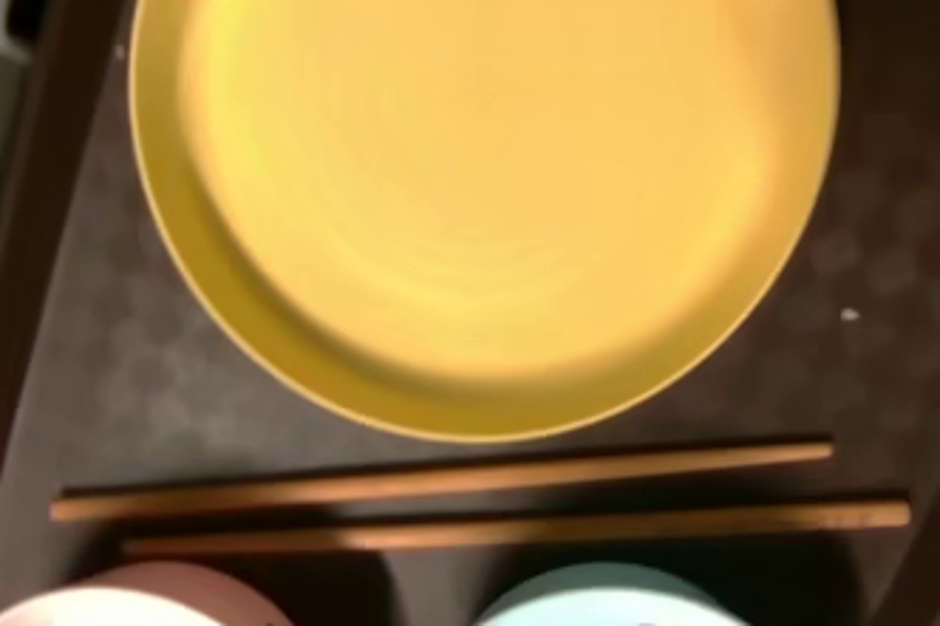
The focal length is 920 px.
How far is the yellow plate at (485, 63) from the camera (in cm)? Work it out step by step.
True size ≈ 18.3 cm
Edge pixels: (140, 152), (825, 152)
Size in the image = 825 − 140 = 685 px
Depth = focal length × true size / size in the image = 920 × 18.3 / 685 = 24.6 cm
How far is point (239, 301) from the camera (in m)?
0.27
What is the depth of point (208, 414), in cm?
28.6
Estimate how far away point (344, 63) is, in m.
0.26
